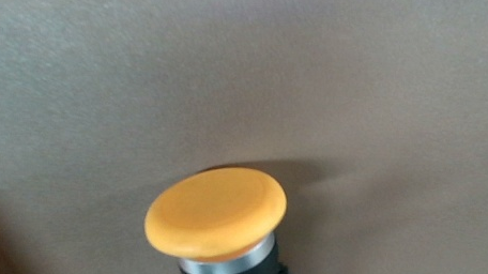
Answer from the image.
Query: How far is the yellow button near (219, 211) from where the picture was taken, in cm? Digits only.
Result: 10.9
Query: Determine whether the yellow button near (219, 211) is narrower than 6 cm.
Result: Yes.
